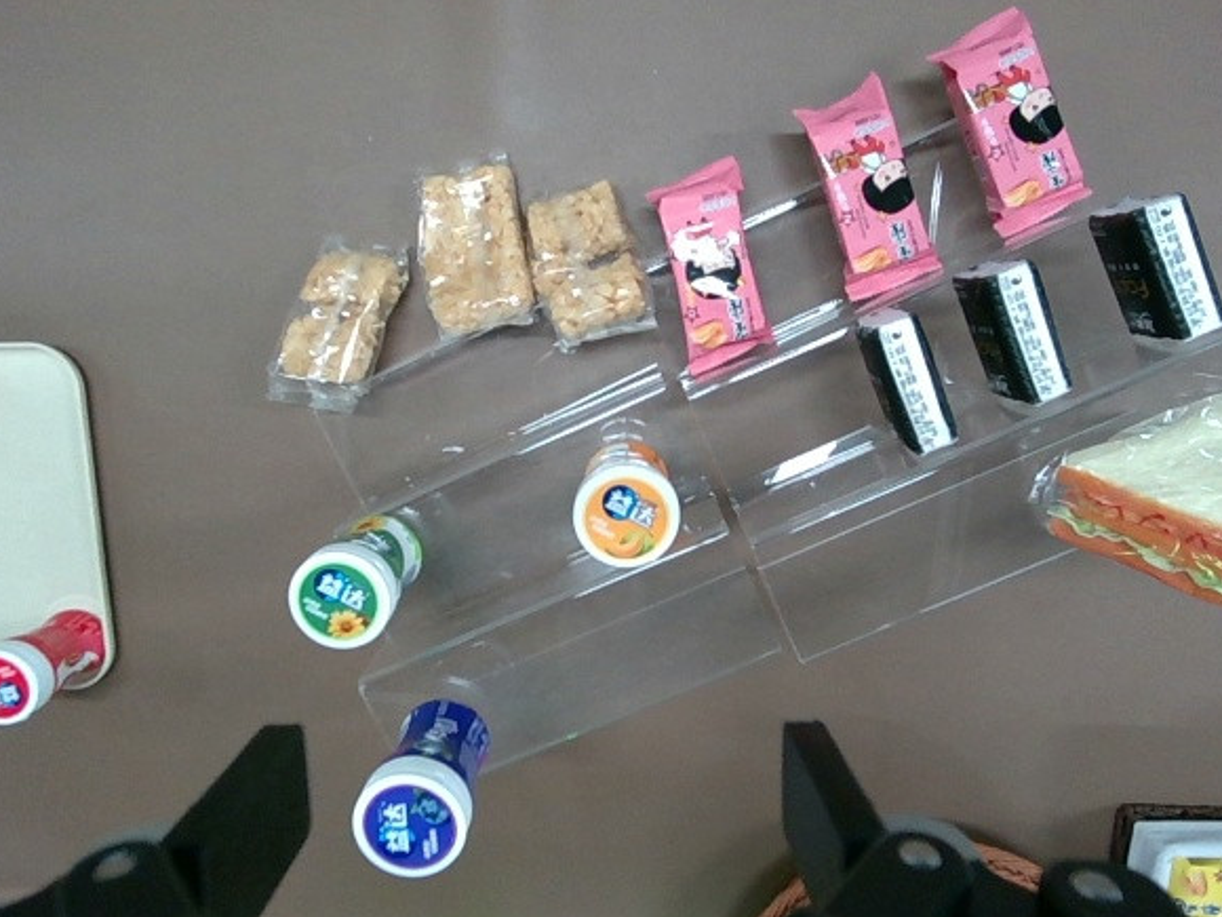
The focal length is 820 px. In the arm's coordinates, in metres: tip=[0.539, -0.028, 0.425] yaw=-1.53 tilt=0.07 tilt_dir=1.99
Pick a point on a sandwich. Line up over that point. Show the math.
Sandwich: at (1168, 498)
Going straight down, the gripper lands at: (618, 478)
Gap right in the image ~ 0.248 m
Gap up in the image ~ -0.004 m
Image right, in the arm's axes = (cos(yaw), sin(yaw)) = (cos(-1.53), sin(-1.53)) = (0.041, -0.999)
Image up, in the arm's axes = (-sin(yaw), cos(yaw)) = (0.999, 0.041)
Move = gap right * image right + gap up * image up = 0.248 * (0.041, -0.999) + (-0.004) * (0.999, 0.041) = (0.006, -0.248) m
Goal = tip + move = (0.539, -0.028) + (0.006, -0.248) = (0.545, -0.276) m
Length of the move = sqrt(0.006**2 + (-0.248)**2) = 0.248 m
Already lined up (within 0.02 m)? 0.248 >= 0.02, so no
